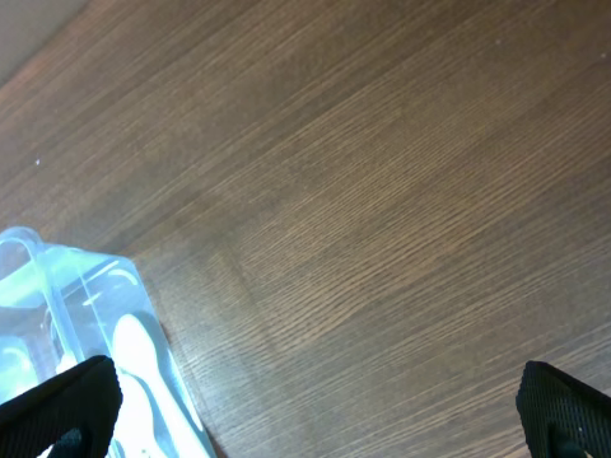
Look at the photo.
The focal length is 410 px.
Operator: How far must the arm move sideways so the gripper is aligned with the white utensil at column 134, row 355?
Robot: 14.7 centimetres to the left
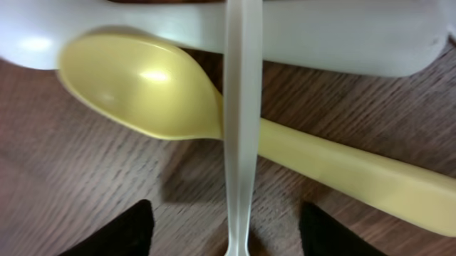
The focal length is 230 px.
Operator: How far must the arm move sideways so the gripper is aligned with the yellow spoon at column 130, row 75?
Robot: 3.2 centimetres to the left
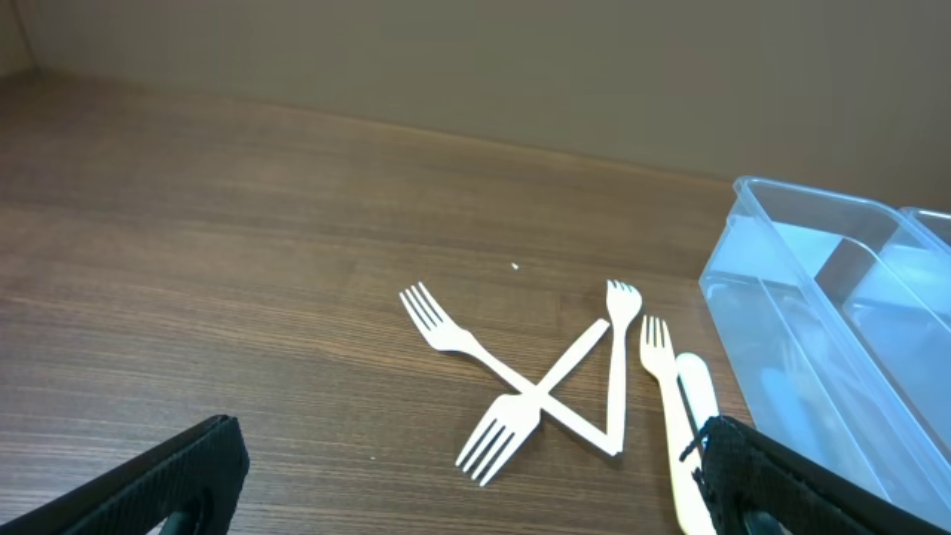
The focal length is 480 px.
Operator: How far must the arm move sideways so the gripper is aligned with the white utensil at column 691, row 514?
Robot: 11.3 centimetres to the right
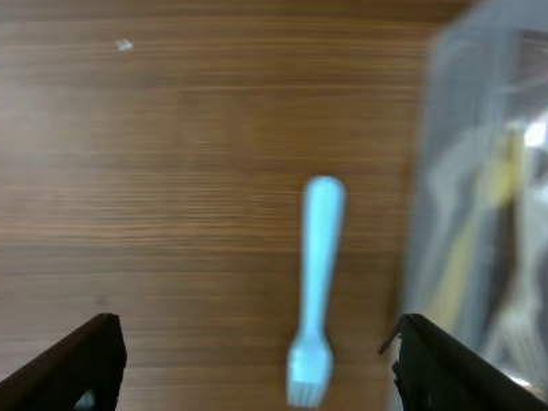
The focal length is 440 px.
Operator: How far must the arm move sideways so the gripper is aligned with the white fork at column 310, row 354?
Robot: 3.1 centimetres to the right
